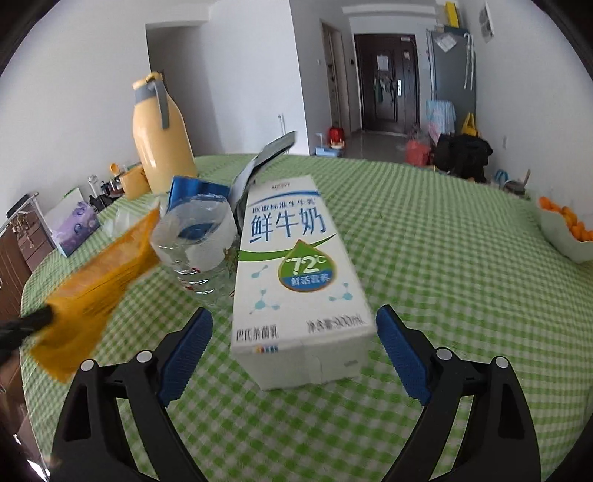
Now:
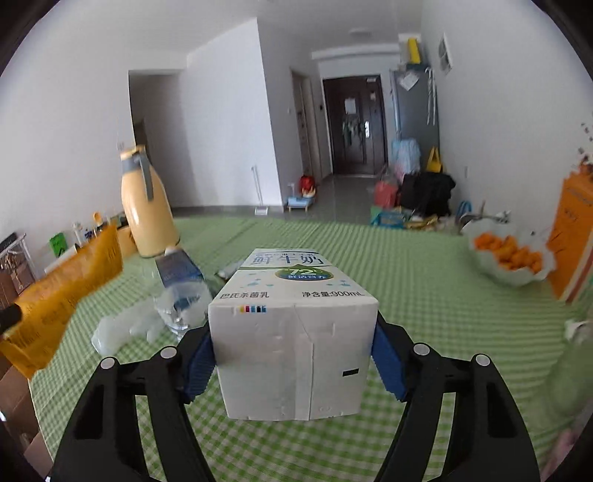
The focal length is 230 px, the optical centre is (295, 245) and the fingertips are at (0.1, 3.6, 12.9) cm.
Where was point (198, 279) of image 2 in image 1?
[217, 198]
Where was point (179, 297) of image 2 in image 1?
[188, 223]
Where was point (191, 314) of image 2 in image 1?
[201, 253]
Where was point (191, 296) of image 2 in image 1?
[205, 223]
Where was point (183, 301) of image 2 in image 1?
[193, 230]
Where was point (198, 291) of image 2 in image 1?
[216, 215]
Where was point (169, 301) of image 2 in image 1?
[172, 231]
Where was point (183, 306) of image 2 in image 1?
[192, 239]
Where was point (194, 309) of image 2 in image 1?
[207, 244]
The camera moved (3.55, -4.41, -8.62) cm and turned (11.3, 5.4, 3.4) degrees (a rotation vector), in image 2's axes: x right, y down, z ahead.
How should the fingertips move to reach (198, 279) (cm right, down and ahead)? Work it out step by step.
Same point in image 1: (217, 198)
Lens distortion: too large to triangulate
Estimated depth: about 27.8 cm
Right of the camera: about -12.7 cm
Down from the camera: about 4.4 cm
From the fingertips = (right, down, depth) - fingertips = (-12.7, 4.4, 27.8) - (0.1, 3.6, 12.9) = (-12.8, 0.8, 14.9) cm
Between the fingers? no
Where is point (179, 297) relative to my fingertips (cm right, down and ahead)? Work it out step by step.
Same point in image 1: (188, 223)
Lens distortion: too large to triangulate
Estimated depth: about 24.9 cm
Right of the camera: about -14.1 cm
Down from the camera: about 6.3 cm
From the fingertips = (right, down, depth) - fingertips = (-14.1, 6.3, 24.9) - (0.1, 3.6, 12.9) = (-14.2, 2.7, 12.0) cm
Between the fingers? no
